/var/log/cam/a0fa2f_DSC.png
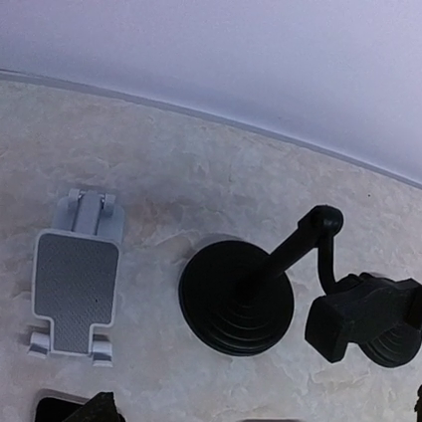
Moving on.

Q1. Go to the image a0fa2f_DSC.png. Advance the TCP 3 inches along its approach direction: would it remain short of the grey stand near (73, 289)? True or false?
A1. True

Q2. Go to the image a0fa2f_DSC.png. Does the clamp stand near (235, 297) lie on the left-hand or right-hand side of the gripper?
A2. left

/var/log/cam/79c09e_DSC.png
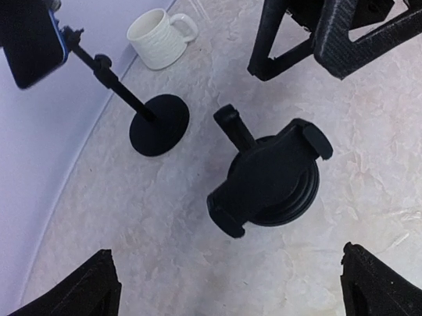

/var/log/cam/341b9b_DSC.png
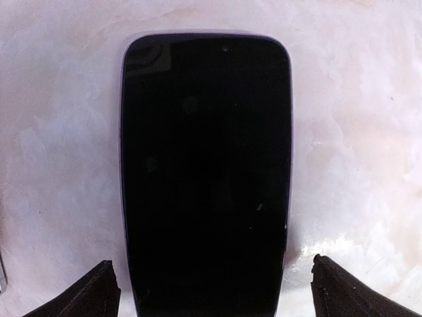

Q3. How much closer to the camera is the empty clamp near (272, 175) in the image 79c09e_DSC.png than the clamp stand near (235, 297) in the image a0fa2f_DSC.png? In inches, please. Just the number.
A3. 6.3

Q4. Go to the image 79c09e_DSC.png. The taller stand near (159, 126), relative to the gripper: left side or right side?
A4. left

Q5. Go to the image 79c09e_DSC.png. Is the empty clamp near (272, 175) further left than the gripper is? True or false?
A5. False

